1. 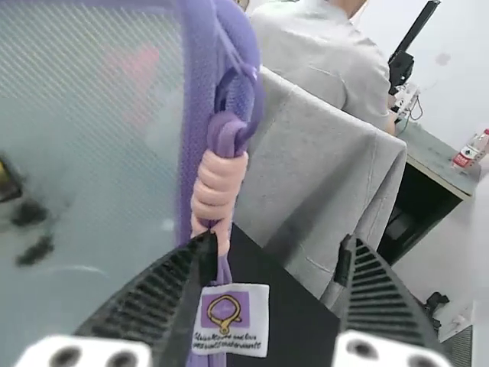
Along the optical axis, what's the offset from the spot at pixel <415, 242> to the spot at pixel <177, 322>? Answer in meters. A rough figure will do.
-1.5 meters
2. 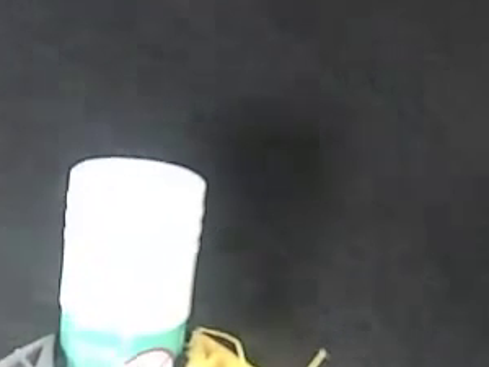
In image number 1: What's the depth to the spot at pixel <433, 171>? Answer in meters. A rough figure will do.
1.4 meters
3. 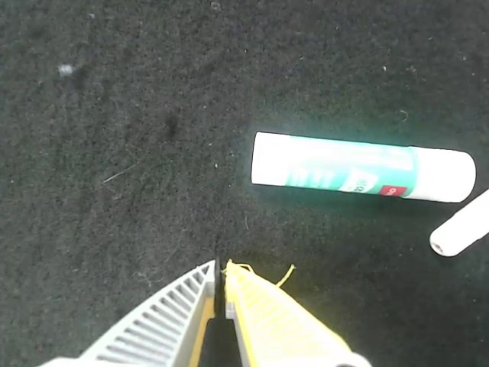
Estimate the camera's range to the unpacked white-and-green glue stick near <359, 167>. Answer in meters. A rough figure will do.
0.1 meters
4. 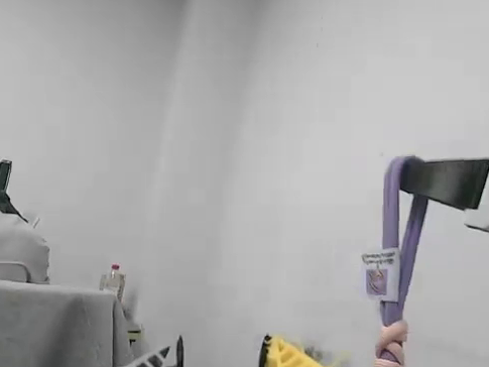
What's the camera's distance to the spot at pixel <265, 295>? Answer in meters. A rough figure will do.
1.5 meters
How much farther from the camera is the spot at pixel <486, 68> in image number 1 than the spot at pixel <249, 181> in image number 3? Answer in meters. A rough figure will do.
1.4 meters
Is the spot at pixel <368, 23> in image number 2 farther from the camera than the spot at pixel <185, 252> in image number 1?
Yes
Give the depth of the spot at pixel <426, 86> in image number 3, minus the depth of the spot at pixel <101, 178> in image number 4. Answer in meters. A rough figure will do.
-2.0 meters
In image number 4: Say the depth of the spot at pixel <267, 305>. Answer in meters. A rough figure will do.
1.5 meters
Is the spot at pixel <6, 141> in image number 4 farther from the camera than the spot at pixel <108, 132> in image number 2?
Yes
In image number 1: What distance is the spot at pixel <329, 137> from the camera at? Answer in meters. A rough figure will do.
0.7 meters
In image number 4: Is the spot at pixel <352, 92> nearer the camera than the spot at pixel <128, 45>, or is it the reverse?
The spot at pixel <352, 92>
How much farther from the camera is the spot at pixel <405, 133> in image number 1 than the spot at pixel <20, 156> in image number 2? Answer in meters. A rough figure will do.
1.4 meters
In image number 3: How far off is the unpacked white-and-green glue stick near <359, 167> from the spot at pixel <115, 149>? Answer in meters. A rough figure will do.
0.1 meters
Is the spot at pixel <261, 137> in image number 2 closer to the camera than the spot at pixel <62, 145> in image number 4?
Yes
